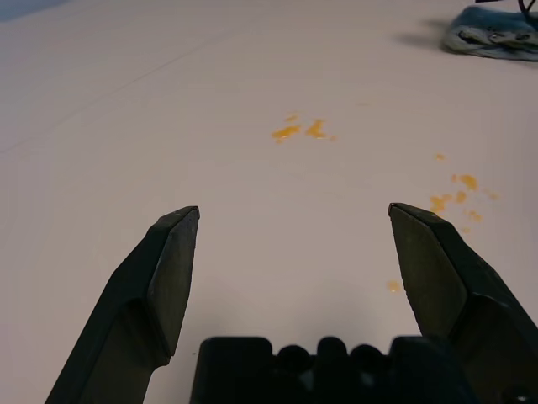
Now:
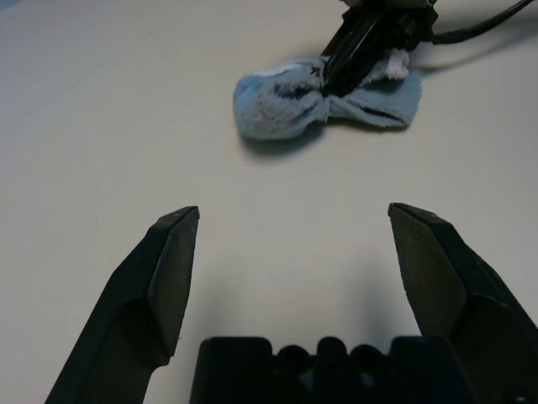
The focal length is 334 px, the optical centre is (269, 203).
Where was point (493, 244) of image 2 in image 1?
hidden
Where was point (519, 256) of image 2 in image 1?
hidden
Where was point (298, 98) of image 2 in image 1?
moved
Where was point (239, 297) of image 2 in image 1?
[220, 317]
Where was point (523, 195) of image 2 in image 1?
[481, 243]
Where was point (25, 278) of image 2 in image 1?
[5, 282]
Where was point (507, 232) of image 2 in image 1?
hidden
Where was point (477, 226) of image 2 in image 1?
hidden
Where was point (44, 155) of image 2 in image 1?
[34, 159]
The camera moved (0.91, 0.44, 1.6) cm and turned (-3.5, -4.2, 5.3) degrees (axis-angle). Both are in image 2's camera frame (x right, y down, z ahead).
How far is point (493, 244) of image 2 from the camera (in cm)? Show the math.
Match in image 1: hidden, so can't triangulate
Estimated depth ≈ 18.9 cm
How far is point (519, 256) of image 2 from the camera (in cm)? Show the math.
Match in image 1: hidden, so can't triangulate
Estimated depth ≈ 18.2 cm
